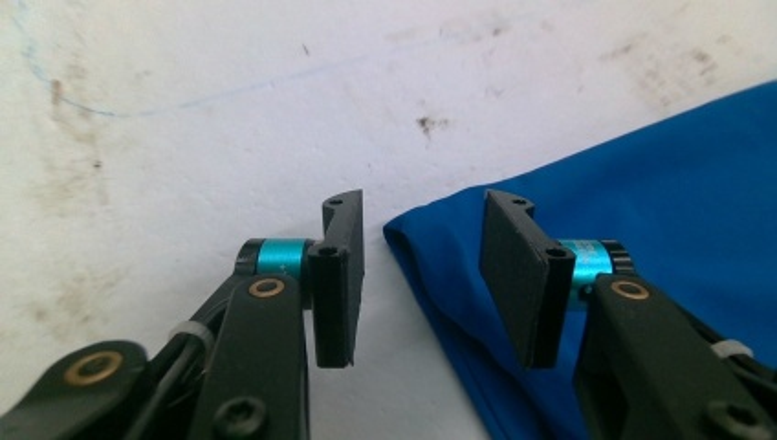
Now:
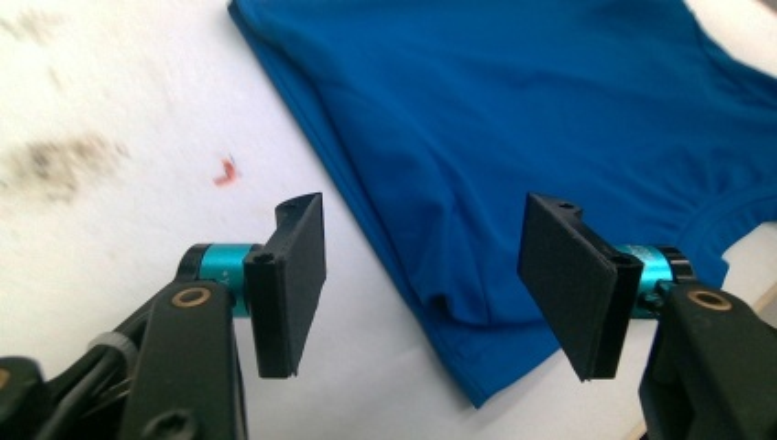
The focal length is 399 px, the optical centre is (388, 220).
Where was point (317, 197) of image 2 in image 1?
on the gripper
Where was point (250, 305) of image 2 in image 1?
on the gripper
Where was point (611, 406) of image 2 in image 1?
out of view
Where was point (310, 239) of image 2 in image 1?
on the gripper
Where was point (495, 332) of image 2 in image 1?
moved
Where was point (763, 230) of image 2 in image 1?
out of view
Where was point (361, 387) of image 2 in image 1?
out of view
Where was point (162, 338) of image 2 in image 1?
on the gripper
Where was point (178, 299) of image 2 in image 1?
on the gripper
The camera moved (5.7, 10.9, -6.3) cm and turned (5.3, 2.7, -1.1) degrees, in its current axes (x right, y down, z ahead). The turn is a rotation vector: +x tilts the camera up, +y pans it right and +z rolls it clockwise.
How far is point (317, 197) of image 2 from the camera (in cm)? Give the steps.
In image 1: it moves with the camera, so can't triangulate
Estimated depth ≈ 10.9 cm
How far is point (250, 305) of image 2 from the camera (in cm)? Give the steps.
In image 1: it moves with the camera, so can't triangulate
Estimated depth ≈ 7.5 cm
